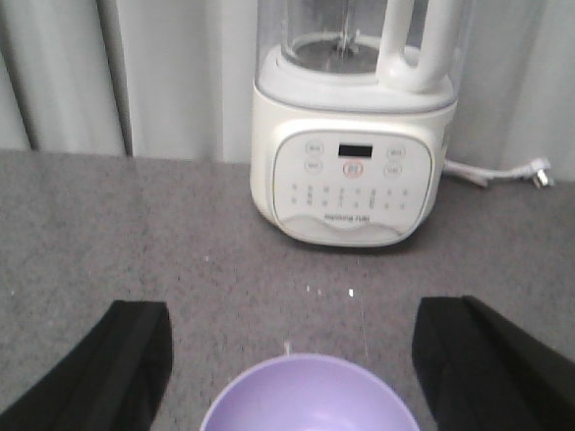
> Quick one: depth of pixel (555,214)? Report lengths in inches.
About 23.0 in.
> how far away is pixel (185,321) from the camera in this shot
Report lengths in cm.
About 43.8 cm.
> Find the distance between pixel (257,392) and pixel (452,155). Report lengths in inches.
About 17.3 in.
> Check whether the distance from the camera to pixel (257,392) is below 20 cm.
No.
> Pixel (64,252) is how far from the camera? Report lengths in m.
About 0.508 m.
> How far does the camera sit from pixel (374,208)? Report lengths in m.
About 0.466 m.
